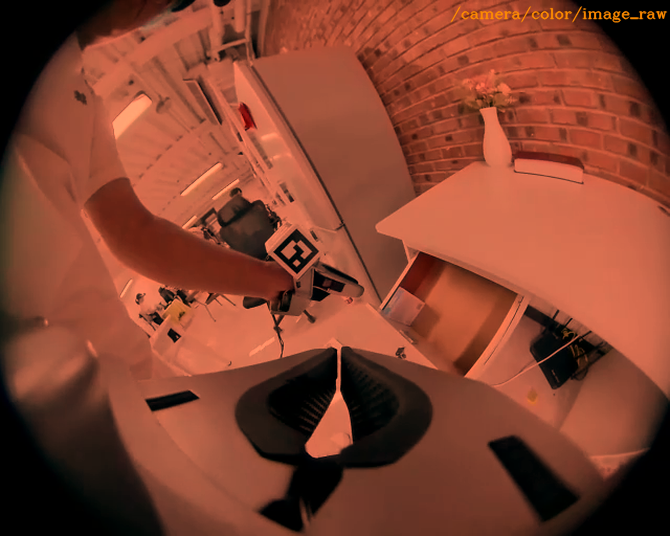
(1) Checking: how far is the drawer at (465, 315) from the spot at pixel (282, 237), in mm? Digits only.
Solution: 486
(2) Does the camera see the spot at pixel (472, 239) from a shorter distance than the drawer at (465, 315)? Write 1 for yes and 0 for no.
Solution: 1
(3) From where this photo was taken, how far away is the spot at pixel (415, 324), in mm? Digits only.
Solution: 462
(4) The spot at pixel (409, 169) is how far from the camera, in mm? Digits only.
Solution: 856
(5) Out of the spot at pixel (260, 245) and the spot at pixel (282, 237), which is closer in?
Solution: spot at pixel (282, 237)
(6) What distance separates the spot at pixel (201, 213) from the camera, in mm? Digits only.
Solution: 4489
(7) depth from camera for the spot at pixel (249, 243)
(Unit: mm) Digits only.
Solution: 1415
